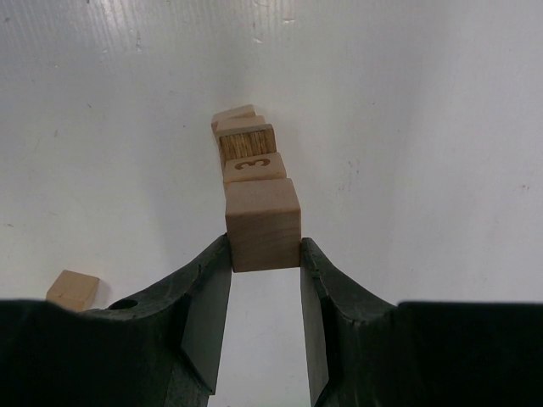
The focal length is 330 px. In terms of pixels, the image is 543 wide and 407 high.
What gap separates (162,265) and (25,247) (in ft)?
0.36

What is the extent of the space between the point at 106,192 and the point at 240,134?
5.60 inches

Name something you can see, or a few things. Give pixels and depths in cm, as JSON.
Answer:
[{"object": "plain wooden cube", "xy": [264, 222], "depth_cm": 13.8}]

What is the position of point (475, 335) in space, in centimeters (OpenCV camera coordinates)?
(1.9, 1.3, 3.2)

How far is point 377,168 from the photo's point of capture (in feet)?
0.91

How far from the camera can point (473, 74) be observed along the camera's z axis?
25.3 cm

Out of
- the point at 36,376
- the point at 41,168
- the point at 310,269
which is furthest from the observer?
the point at 41,168

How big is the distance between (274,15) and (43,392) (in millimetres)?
235

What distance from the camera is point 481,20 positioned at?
237 millimetres

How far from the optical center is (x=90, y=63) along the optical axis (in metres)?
0.22

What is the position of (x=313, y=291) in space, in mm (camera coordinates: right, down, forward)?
(10, 24, 91)

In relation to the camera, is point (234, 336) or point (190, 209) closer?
point (190, 209)

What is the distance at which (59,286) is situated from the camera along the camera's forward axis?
0.881 feet

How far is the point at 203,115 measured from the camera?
0.797 ft

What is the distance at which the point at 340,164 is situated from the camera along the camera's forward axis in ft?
0.89

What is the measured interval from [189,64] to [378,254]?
23.2cm

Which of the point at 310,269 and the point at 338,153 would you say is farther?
the point at 338,153

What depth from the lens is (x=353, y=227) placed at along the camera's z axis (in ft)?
0.99
